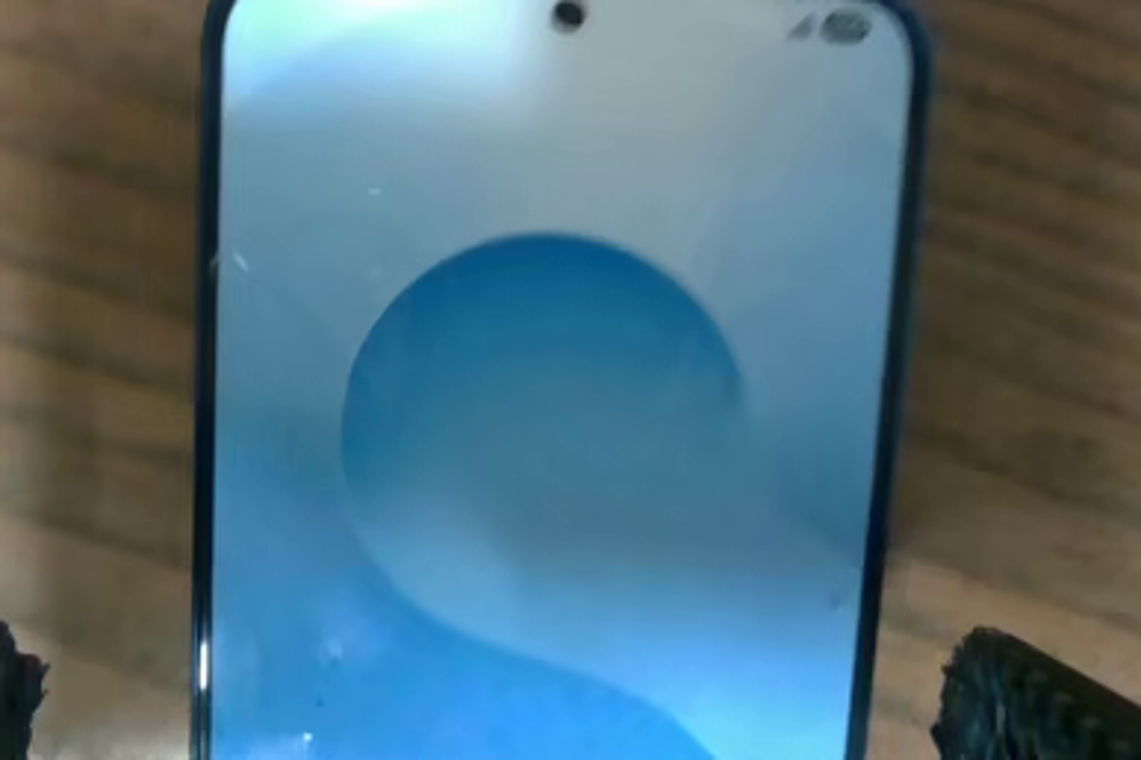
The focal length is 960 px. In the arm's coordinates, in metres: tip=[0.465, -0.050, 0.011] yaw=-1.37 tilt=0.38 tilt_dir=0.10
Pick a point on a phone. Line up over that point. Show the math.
Phone: pixel (561, 163)
Spot straight below the gripper: (481, 637)
Offset right in the image ~ 0.007 m
Offset up in the image ~ 0.052 m
Image right, in the arm's axes = (cos(yaw), sin(yaw)) = (cos(-1.37), sin(-1.37)) = (0.199, -0.980)
Image up, in the arm's axes = (-sin(yaw), cos(yaw)) = (0.980, 0.199)
Move = offset right * image right + offset up * image up = 0.007 * (0.199, -0.980) + 0.052 * (0.980, 0.199) = (0.052, 0.003) m
New position = tip + move = (0.465, -0.050) + (0.052, 0.003) = (0.517, -0.047) m
Distance to move = sqrt(0.052**2 + 0.003**2) = 0.052 m
Lined up to begin with (within 0.02 m)? 0.052 >= 0.02, so no
